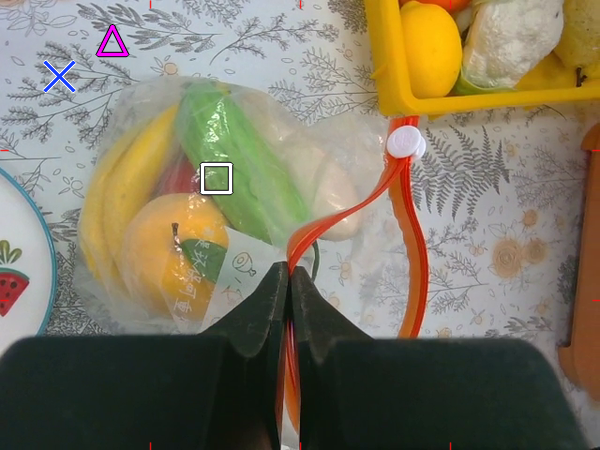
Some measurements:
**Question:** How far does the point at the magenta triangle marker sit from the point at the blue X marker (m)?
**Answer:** 0.052

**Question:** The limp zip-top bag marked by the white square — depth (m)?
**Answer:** 0.216

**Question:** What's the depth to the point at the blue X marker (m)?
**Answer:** 0.292

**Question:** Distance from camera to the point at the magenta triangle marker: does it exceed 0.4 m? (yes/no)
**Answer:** no

